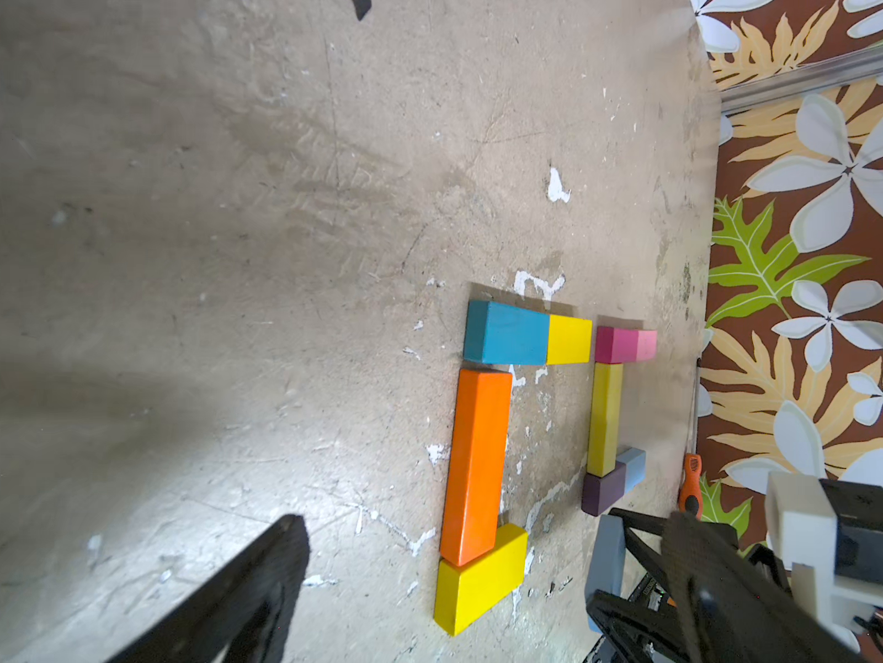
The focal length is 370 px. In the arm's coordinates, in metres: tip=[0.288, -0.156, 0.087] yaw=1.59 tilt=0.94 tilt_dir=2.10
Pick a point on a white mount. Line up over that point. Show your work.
White mount: at (796, 533)
Spot straight below the gripper: (339, 456)
Gap right in the image ≈ 0.142 m
Gap up in the image ≈ -0.043 m
Image right, in the arm's axes = (cos(yaw), sin(yaw)) = (cos(1.59), sin(1.59)) = (-0.019, 1.000)
Image up, in the arm's axes = (-sin(yaw), cos(yaw)) = (-1.000, -0.019)
Move = gap right · image right + gap up · image up = 0.142 · (-0.019, 1.000) + (-0.043) · (-1.000, -0.019) = (0.040, 0.143) m
Target = tip + move = (0.288, -0.156) + (0.040, 0.143) = (0.328, -0.013) m
Length of the move = √(0.040² + 0.143²) = 0.148 m
Lined up to begin with (within 0.02 m)? 0.148 ≥ 0.02, so no
